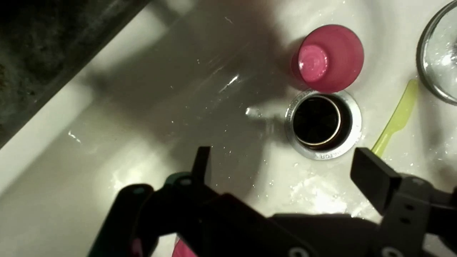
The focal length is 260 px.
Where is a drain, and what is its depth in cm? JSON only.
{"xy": [322, 115], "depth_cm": 39.0}
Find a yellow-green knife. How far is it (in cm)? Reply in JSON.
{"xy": [395, 125], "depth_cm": 38.1}
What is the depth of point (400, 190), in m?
0.109
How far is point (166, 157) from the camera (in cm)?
40.5
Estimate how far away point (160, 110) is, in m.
0.396
